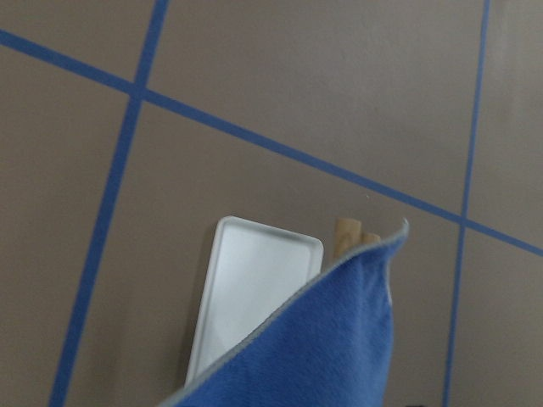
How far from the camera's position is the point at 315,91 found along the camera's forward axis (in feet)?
1.287

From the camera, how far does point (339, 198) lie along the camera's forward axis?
39.9cm

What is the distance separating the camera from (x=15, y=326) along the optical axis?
262mm

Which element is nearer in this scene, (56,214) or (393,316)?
(56,214)

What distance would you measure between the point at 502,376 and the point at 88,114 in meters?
0.563

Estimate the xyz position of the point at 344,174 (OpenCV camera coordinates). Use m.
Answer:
(0.074, -0.032, 0.403)

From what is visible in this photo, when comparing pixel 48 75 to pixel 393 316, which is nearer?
pixel 48 75

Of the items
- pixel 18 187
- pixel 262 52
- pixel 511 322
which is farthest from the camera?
pixel 511 322

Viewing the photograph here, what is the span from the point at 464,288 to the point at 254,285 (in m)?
0.289

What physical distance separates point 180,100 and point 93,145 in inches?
3.07

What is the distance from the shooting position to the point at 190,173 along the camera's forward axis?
326 millimetres

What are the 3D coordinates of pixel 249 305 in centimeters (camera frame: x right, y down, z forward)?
(-1.9, 8.6, 34.1)

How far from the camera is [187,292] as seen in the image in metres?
0.318

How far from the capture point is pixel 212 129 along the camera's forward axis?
0.337 metres

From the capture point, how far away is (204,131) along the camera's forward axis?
0.334m

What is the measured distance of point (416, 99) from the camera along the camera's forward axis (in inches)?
18.22

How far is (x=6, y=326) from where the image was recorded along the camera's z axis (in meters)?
0.259

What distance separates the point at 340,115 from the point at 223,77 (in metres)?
0.130

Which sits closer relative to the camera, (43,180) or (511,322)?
(43,180)

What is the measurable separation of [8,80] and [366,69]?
330 mm

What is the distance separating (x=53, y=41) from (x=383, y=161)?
0.324 metres

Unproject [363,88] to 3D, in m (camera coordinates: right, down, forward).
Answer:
(0.098, -0.126, 0.423)

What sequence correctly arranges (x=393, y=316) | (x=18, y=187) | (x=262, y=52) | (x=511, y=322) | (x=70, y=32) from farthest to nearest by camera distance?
1. (x=511, y=322)
2. (x=393, y=316)
3. (x=262, y=52)
4. (x=70, y=32)
5. (x=18, y=187)
